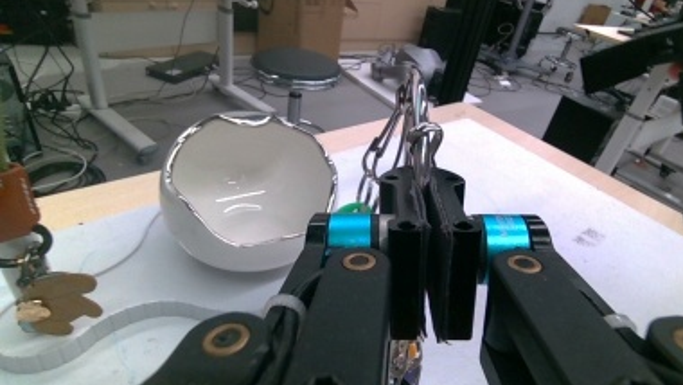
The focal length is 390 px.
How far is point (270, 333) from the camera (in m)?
0.056
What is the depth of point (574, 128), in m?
2.051
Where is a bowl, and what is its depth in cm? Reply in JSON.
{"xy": [247, 170], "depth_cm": 35.4}
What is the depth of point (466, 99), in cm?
271.6
